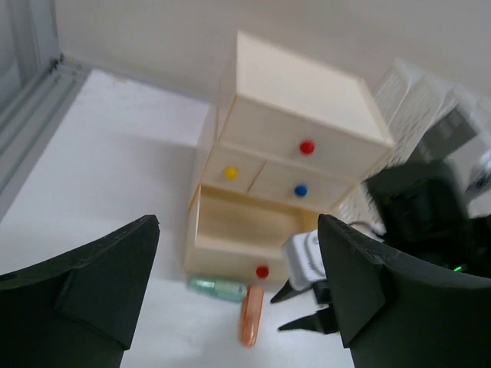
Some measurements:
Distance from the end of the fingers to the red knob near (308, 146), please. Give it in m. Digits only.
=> 0.260
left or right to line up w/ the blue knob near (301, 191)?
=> right
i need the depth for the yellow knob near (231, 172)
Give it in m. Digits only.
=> 0.420
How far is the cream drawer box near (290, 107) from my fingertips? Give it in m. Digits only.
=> 0.243
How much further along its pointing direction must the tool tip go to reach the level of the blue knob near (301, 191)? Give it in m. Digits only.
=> 0.200
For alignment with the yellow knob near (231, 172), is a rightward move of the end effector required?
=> No
